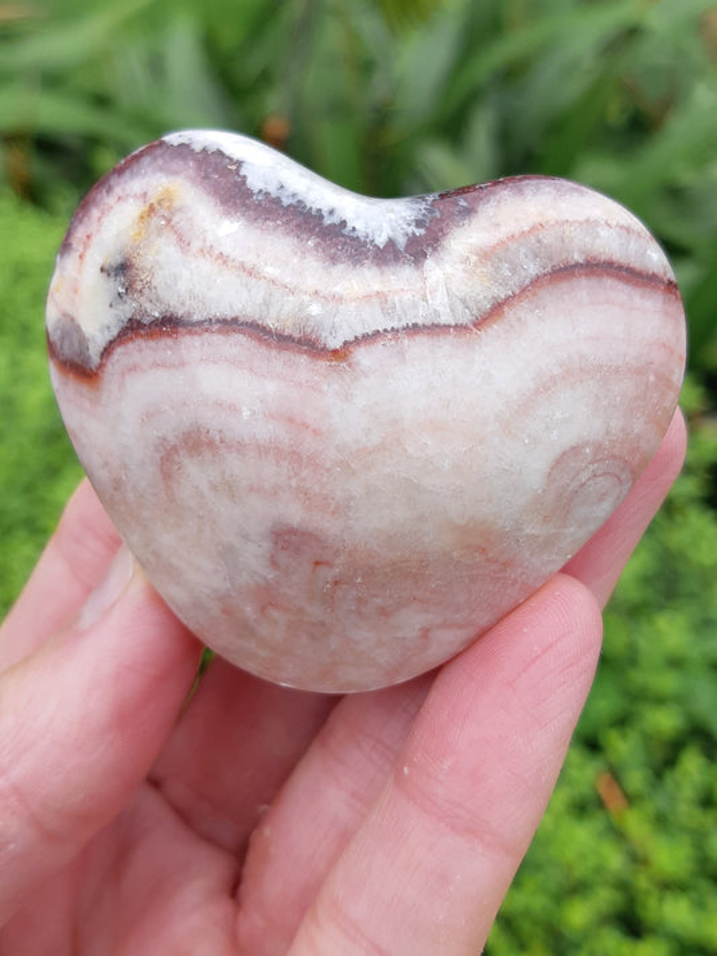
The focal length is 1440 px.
The distance between the lens and the banded calcite heart at pixel <354, 395> is 15.7cm.
A grasp on the banded calcite heart at pixel <354, 395> requires a jaw opening of about 6.9cm.
